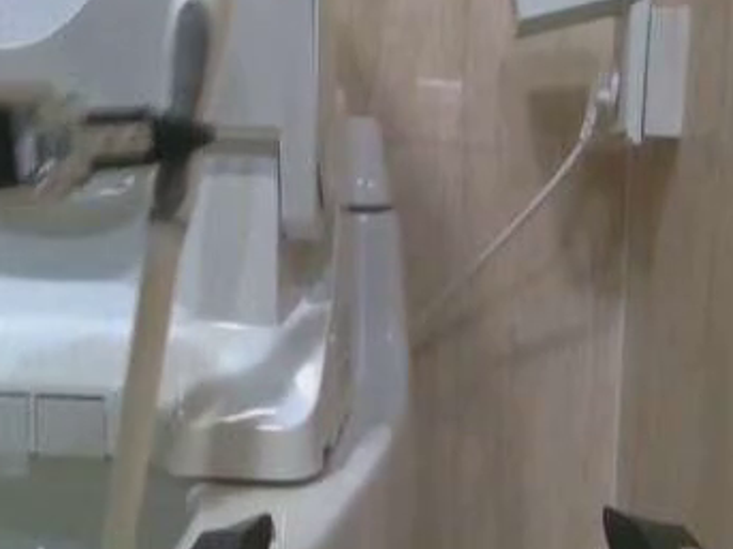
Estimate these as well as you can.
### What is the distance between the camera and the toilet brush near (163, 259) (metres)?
0.344 m.

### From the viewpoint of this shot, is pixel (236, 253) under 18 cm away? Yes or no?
No.

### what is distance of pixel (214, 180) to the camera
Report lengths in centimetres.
43.5 cm.

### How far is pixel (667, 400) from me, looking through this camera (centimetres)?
62.1 cm.

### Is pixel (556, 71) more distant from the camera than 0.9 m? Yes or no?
No.

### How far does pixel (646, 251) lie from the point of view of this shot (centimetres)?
68.9 cm.

